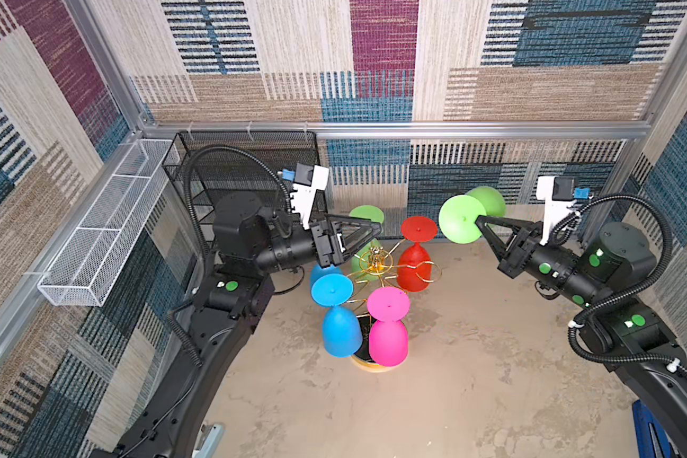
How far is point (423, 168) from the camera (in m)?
1.08
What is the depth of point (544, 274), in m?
0.55
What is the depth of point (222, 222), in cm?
48.7
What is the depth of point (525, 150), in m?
1.04
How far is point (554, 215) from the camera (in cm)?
53.9
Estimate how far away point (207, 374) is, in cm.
46.2
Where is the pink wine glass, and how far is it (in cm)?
(387, 343), 77.3 cm
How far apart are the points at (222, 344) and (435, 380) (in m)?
0.59
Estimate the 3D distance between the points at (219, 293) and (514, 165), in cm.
86.2
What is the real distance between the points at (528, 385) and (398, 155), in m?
0.65
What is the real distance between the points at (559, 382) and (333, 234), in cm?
69.0
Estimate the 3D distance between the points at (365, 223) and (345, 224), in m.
0.03
